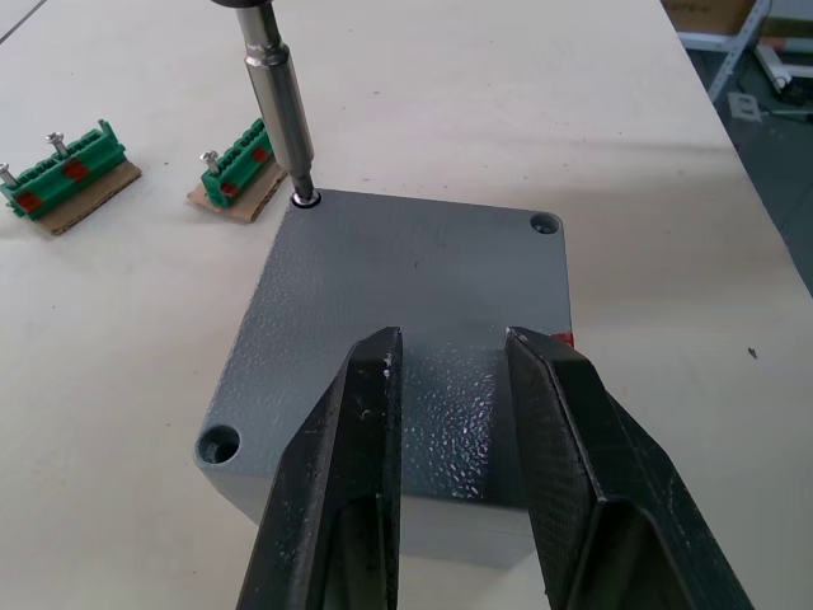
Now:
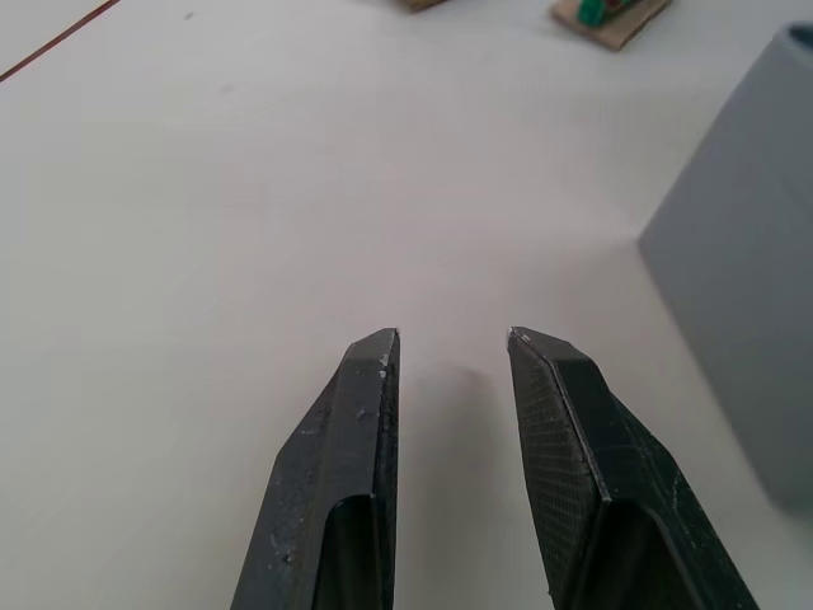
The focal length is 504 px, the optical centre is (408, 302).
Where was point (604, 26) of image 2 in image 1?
[233, 206]
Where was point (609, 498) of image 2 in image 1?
on the gripper
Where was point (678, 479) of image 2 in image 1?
on the gripper
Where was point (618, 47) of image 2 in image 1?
[249, 220]
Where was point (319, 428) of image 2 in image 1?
on the gripper
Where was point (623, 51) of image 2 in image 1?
[256, 221]
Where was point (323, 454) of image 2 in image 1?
on the gripper
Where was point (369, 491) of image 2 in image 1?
on the gripper
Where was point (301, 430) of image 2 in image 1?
on the gripper
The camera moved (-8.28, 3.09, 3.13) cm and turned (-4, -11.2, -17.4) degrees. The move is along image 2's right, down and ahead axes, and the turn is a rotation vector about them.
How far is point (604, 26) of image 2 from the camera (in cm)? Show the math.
Same point in image 1: (233, 206)
Lens distortion: small
With the camera's turn undone = (233, 206) rotated by (4, 11.2, 17.4) degrees = (374, 142)
Shift in x = 374 − 604 = -230 px
Pixels from centre = 374 − 408 = -34 px
Depth = (focal length × move right − pixels from centre × move ahead) ÷ shift = (504 × (-8.28) − (-34) × 3.13) ÷ (-230) = (-4173.12 − (-106.42)) ÷ (-230) = -4066.7 ÷ (-230) = 17.7 cm
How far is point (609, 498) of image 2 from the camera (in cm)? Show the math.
Same point in image 1: it moves with the camera, so can't triangulate
Depth ≈ 5.7 cm
